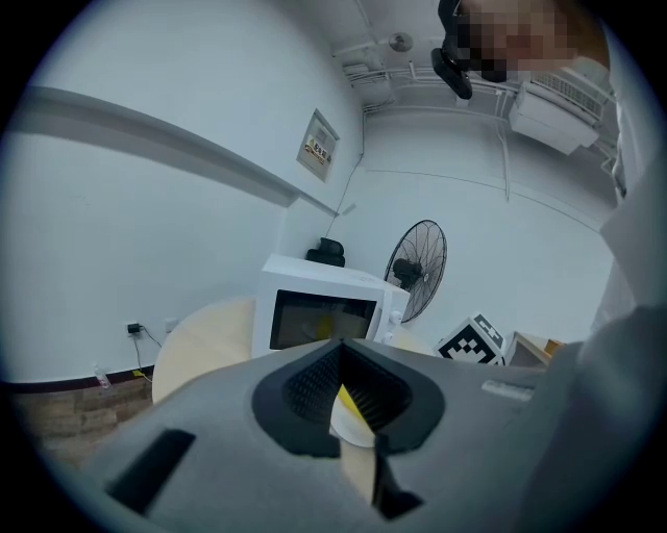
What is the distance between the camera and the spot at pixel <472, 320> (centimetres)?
Close to 14.9 cm.
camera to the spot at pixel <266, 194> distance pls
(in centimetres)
It's 111.4 cm away.
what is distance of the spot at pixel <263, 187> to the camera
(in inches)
Looks like 42.3 in.
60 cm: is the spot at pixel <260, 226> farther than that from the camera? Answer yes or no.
Yes.
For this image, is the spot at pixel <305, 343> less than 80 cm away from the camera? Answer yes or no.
Yes.
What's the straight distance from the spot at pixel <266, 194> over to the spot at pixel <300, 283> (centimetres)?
It comes to 108.0 cm.
